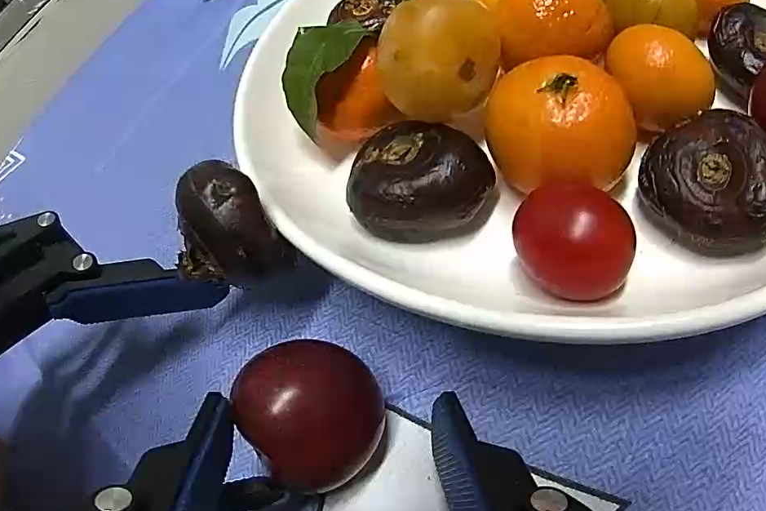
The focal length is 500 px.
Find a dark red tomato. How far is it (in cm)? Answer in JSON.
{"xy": [311, 416], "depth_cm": 11.7}
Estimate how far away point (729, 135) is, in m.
0.100
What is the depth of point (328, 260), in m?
0.129
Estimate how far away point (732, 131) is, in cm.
10.0
